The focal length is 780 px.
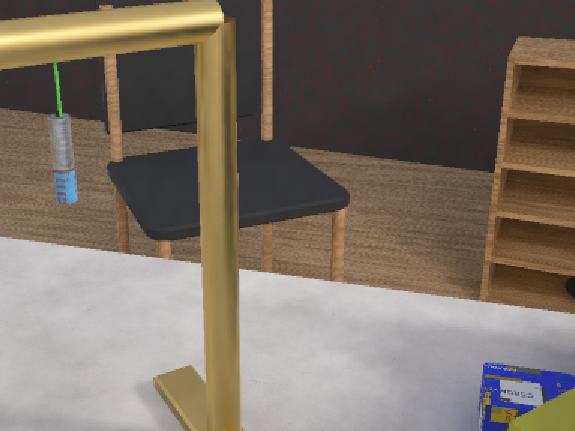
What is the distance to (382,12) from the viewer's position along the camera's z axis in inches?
113.20

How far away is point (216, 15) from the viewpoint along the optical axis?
372 millimetres

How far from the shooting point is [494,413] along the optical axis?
49.1 centimetres

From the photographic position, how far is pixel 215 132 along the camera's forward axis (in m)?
0.40

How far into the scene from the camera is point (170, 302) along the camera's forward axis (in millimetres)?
658

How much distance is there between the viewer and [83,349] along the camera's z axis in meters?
0.59

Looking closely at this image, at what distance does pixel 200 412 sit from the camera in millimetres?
513

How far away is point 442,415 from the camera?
21.16 inches
